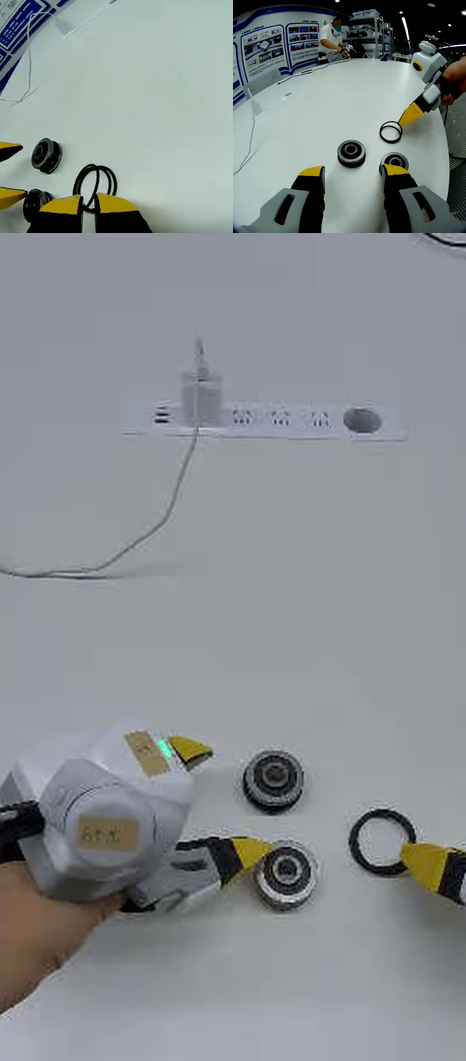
Input: Is the point at (71,99) nearer to the point the photo was taken from than the point at (146,109)? Yes or no?
Output: No
Input: does the camera sit more than 700 mm from the point at (41,100)
Yes or no?
Output: No
Input: Say the depth of the point at (175,87). Roughly is fine.
Output: Approximately 152 mm
Input: How far does the point at (218,26) sit from the point at (20,165)? Roughly is fine.
Output: Approximately 351 mm
Input: how much further is the point at (18,8) than the point at (218,26) from the cam
Roughly is fine.
Output: Approximately 1529 mm
